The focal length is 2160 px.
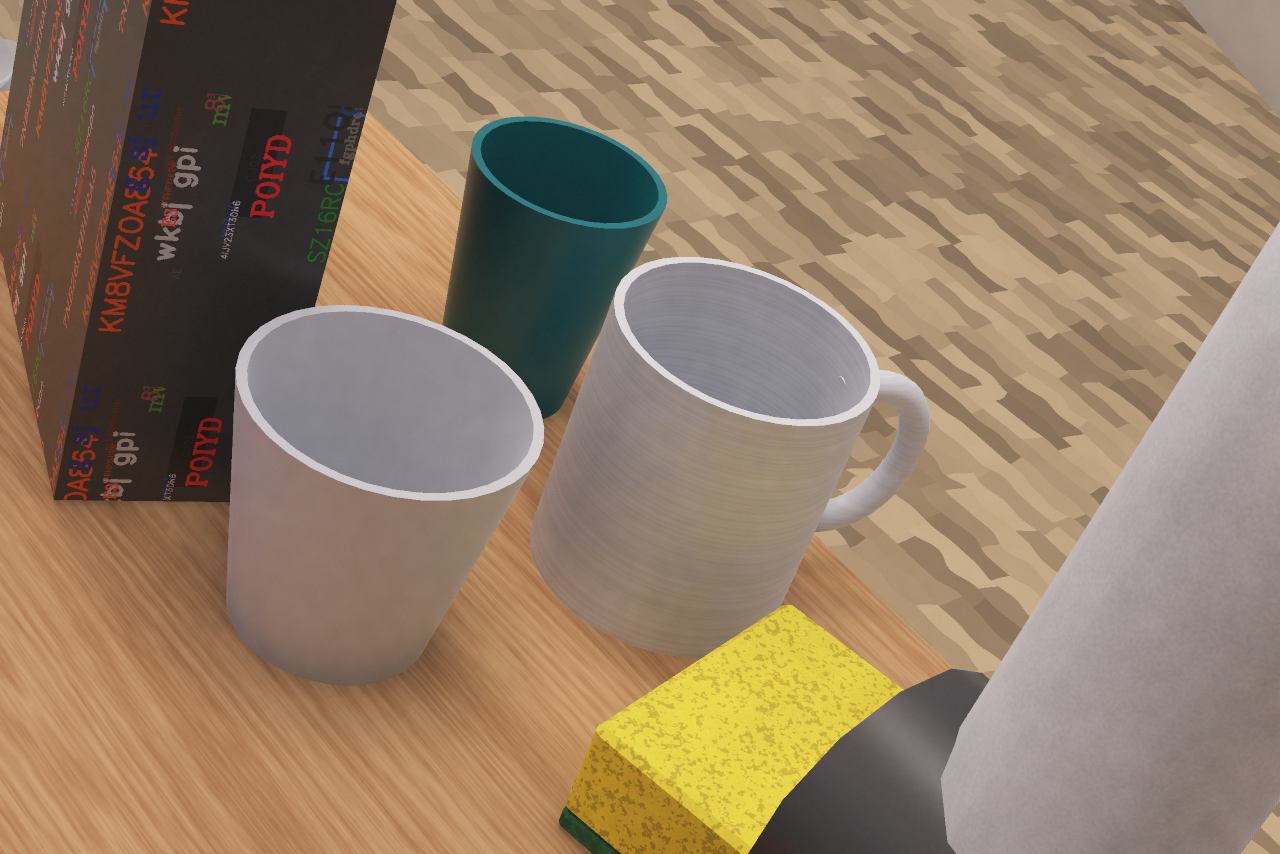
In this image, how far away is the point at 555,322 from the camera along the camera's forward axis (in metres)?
0.695

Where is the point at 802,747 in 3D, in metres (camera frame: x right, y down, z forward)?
(0.044, 0.086, 0.578)

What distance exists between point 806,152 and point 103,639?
2630 millimetres

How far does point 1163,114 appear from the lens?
3685mm

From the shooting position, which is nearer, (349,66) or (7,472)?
(349,66)

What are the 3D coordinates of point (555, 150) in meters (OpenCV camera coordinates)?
(-0.028, -0.092, 0.721)

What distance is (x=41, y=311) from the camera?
64.5 cm

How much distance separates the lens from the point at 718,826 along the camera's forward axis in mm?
546

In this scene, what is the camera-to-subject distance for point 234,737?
1.872 feet

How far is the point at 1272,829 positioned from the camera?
7.289 feet

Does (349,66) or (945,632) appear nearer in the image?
(349,66)

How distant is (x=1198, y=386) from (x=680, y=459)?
24.7 centimetres

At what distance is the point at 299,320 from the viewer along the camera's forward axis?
594 mm

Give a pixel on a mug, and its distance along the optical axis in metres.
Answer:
(700,476), 0.613 metres

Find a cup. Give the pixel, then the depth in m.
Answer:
[541,257], 0.677 m

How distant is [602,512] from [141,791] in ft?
0.524

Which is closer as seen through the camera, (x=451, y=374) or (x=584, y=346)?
(x=451, y=374)

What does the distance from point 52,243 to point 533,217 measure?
0.144 metres

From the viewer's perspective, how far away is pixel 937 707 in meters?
0.440
